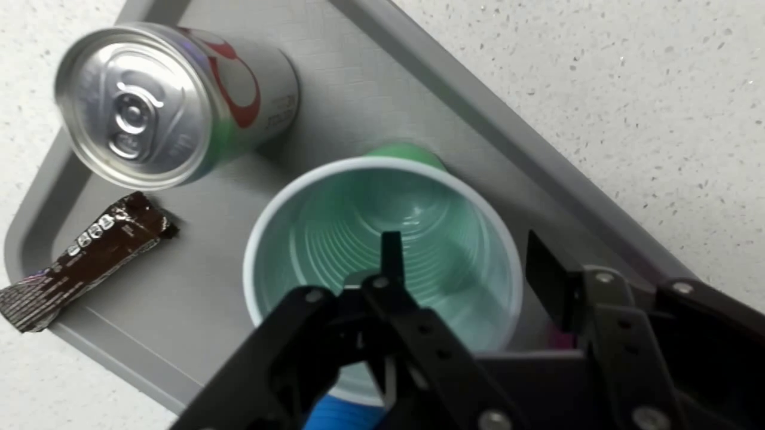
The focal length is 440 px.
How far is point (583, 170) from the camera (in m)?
0.246
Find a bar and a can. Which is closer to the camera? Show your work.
Bar: at (90, 257), depth ≈ 25.9 cm
Can: at (186, 107), depth ≈ 14.3 cm
Depths: 14.3 < 25.9
Closer to the camera: can
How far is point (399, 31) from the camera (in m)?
0.222
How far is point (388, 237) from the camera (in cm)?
15.8
